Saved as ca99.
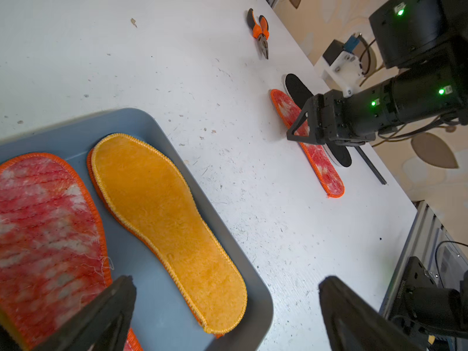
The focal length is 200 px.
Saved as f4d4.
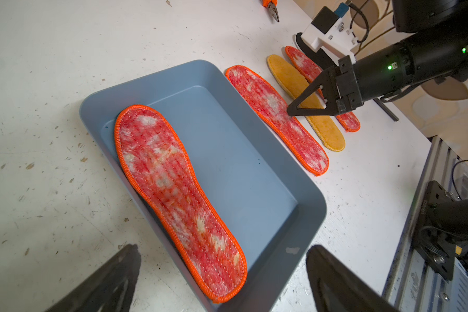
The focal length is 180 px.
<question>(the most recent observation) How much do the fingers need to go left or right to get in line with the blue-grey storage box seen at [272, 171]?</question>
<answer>right: 7.3 cm</answer>
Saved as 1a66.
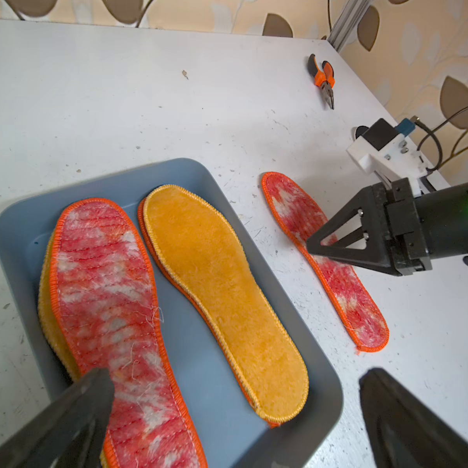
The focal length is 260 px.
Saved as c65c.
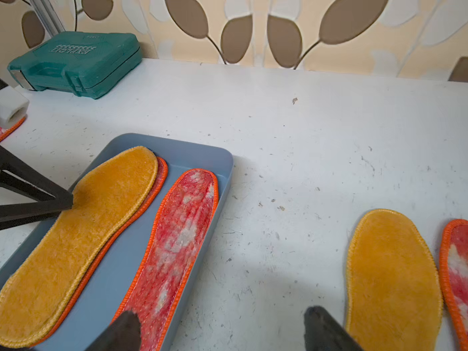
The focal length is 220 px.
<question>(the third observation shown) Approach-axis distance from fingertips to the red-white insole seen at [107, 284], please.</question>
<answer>approximately 10.7 cm</answer>
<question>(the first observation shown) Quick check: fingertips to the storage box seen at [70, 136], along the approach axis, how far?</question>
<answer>approximately 13.0 cm</answer>
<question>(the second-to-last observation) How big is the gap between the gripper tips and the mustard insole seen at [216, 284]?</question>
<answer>approximately 15.2 cm</answer>
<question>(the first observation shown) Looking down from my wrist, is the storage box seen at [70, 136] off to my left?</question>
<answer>yes</answer>
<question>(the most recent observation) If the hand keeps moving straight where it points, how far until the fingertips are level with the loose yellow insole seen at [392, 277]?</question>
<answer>approximately 9.8 cm</answer>
